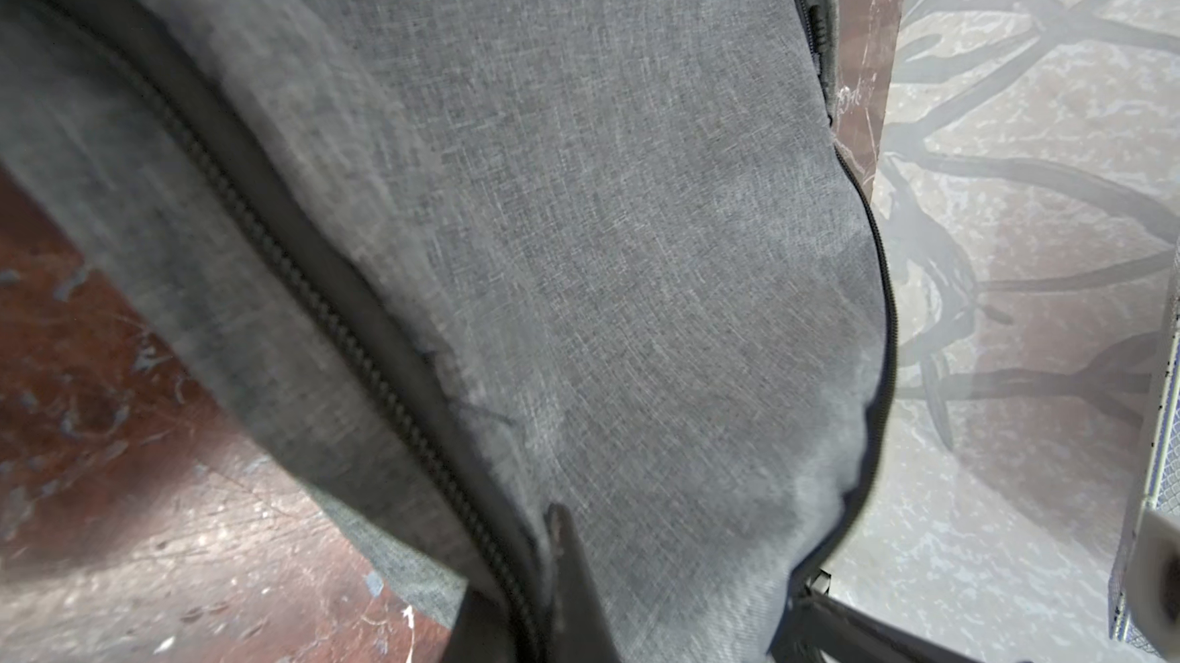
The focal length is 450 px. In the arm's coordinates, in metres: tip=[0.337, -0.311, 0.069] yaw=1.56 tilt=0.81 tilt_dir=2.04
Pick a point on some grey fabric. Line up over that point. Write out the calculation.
Grey fabric: pixel (511, 66)
Going straight down, the gripper lands at: (404, 432)
Error right in the image: about 0.013 m
Error up in the image: about 0.094 m
Image right, in the arm's axes = (cos(yaw), sin(yaw)) = (cos(1.56), sin(1.56)) = (0.011, 1.000)
Image up, in the arm's axes = (-sin(yaw), cos(yaw)) = (-1.000, 0.011)
Move = error right * image right + error up * image up = 0.013 * (0.011, 1.000) + 0.094 * (-1.000, 0.011) = (-0.094, 0.014) m
Goal = tip + move = (0.337, -0.311) + (-0.094, 0.014) = (0.243, -0.297) m
Distance to move = sqrt((-0.094)^2 + 0.014^2) = 0.095 m
Lined up before the move (within 0.02 m)? 0.095 >= 0.02, so no
